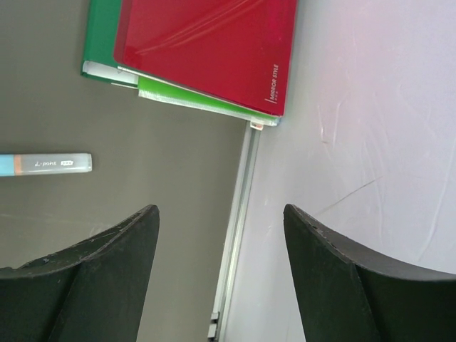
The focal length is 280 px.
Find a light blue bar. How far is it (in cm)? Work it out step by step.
Pixel: (7, 159)
Endpoints: (7, 154), (7, 175)
Span in the image = 175 - 154 = 21 px
Physical span ≈ 2.3 cm
Depth = focal length · physical span / span in the image = 280 · 2.3 / 21 = 30.7 cm
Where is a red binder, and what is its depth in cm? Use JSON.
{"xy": [221, 49], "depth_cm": 36.7}
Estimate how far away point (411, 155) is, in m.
0.279
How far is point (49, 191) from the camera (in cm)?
33.5
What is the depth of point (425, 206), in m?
0.260
